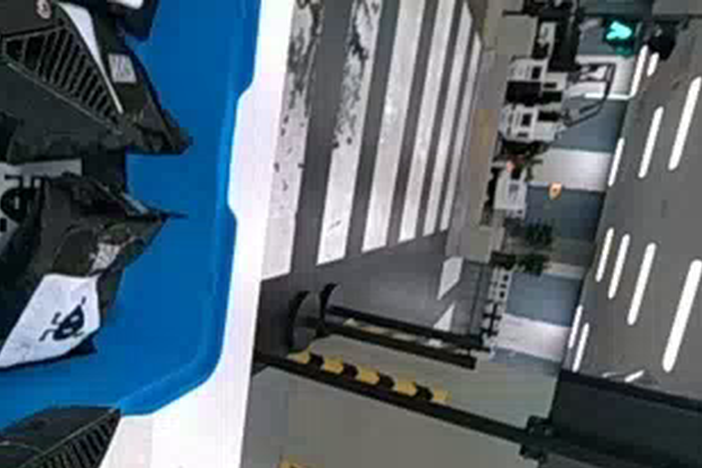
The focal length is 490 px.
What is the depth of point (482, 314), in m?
10.73
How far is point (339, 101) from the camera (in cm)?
246.9
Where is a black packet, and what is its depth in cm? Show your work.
Position in the image: (30, 319)
Edges: (3, 371), (106, 187)
Size in pixels = √((106 − 3)² + (371 − 187)²) = 211 px
Real size ≈ 11.0 cm
Depth = focal length × real size ÷ size in pixels = 490 × 11.0 ÷ 211 = 25.5 cm
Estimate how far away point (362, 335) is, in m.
2.40
